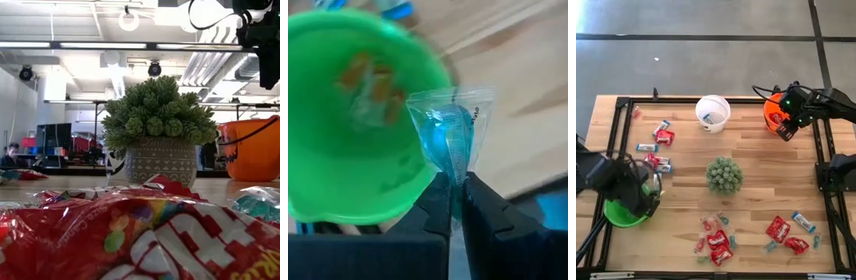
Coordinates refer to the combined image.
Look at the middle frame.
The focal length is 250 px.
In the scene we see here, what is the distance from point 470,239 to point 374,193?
16.9cm

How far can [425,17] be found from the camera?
282mm

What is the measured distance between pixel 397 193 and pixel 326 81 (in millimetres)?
136

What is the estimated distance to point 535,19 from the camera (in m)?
0.289

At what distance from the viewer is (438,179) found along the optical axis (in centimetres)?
9.5

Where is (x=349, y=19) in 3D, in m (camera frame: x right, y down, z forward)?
(-0.052, -0.079, 0.165)

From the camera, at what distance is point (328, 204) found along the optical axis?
8.72 inches

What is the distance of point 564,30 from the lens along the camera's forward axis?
295 mm

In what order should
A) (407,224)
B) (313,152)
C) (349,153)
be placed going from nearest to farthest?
(407,224), (313,152), (349,153)

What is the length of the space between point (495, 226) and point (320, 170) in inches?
8.51

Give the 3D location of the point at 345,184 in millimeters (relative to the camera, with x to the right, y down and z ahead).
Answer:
(-79, 43, 242)

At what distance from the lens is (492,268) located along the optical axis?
61 mm

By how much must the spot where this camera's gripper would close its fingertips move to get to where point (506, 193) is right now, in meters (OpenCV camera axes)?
(0.110, 0.063, 0.277)

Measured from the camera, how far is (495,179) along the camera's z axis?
0.376 meters

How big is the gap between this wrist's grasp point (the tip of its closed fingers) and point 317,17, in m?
0.139

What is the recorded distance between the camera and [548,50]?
304 millimetres

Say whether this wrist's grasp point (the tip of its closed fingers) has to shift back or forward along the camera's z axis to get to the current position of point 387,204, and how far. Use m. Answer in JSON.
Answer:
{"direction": "forward", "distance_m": 0.111}

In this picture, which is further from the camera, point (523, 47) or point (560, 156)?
point (560, 156)

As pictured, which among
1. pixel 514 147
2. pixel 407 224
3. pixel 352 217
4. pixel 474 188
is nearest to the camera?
pixel 407 224

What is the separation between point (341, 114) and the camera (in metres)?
0.284

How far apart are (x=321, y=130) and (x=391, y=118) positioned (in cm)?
7.7

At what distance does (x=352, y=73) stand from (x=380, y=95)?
37 millimetres

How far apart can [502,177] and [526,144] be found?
61 mm

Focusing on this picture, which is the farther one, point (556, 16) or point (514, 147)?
point (514, 147)

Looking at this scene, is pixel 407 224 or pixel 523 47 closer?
pixel 407 224

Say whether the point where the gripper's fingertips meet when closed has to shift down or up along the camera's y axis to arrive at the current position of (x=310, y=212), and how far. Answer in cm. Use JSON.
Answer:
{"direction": "down", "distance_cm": 4.1}

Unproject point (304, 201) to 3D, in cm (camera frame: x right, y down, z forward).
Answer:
(-10.5, 5.3, 21.4)
